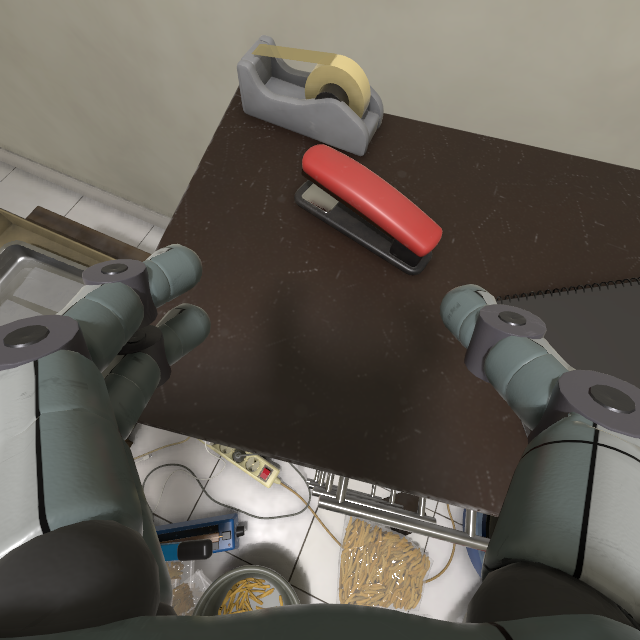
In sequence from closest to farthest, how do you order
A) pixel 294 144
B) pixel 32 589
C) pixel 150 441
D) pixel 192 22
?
pixel 32 589
pixel 294 144
pixel 192 22
pixel 150 441

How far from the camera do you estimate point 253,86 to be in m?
0.365

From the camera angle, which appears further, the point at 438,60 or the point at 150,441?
the point at 150,441

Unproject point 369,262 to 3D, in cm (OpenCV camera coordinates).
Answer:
(4.7, -5.5, 33.6)

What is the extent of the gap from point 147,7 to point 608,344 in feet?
2.596

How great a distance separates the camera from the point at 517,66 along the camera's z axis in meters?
0.435

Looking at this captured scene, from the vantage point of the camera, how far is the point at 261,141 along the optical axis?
1.273ft

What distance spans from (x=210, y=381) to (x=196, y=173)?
221 millimetres

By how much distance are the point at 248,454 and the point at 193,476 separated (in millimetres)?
189

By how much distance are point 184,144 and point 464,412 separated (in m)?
0.843

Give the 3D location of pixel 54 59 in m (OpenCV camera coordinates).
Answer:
(-0.572, -0.561, 0.756)

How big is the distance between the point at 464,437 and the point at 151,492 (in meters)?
0.941

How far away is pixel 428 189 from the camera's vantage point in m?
0.376

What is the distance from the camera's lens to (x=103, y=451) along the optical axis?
5.0cm

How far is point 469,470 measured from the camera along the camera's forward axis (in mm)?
270

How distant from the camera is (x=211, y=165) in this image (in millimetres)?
371

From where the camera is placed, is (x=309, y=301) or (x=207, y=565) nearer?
(x=309, y=301)

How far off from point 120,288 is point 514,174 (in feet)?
1.417

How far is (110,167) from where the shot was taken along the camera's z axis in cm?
105.0

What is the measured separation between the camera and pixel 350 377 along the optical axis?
0.292 m

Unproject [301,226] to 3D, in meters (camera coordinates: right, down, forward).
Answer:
(-0.018, -0.093, 0.348)

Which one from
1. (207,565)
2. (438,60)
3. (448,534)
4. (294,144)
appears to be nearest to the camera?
(448,534)
